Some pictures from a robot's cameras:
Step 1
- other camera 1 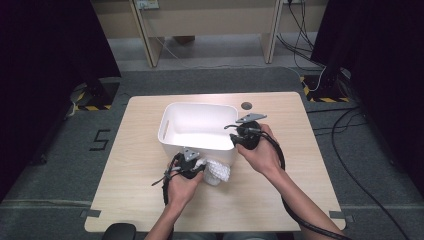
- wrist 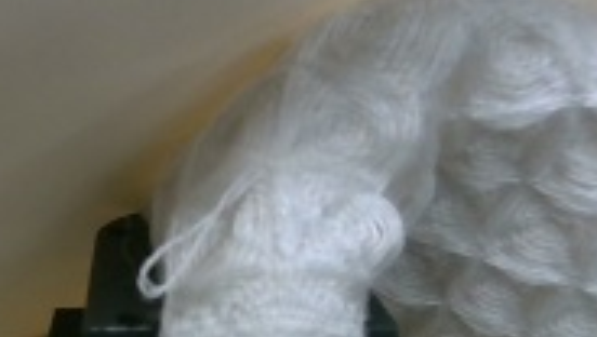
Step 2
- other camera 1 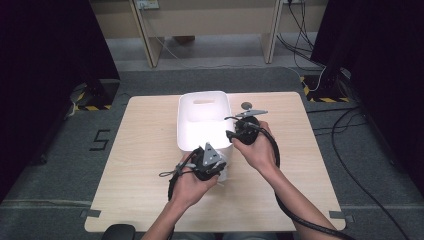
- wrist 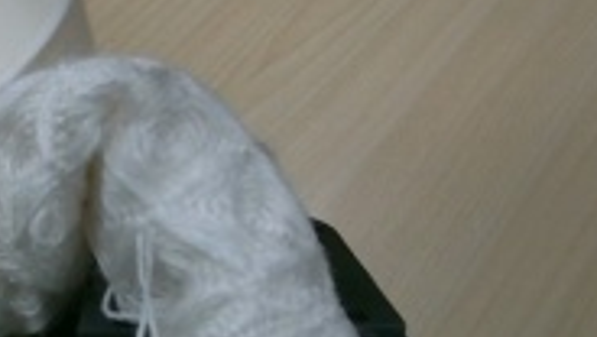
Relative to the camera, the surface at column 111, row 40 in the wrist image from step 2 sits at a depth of 0.315 meters.
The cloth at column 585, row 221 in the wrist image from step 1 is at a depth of 0.097 meters.
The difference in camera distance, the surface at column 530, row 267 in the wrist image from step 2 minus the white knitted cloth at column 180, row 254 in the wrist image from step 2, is 0.183 meters.
